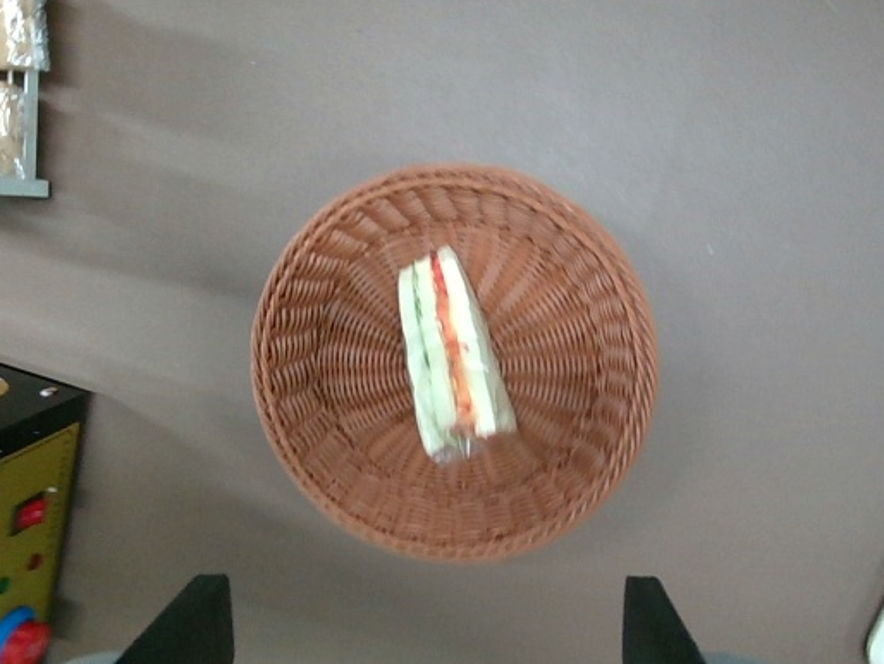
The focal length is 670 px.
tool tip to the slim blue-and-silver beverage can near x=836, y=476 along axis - not in view
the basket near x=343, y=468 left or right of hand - left
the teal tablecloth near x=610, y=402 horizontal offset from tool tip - no teal tablecloth visible
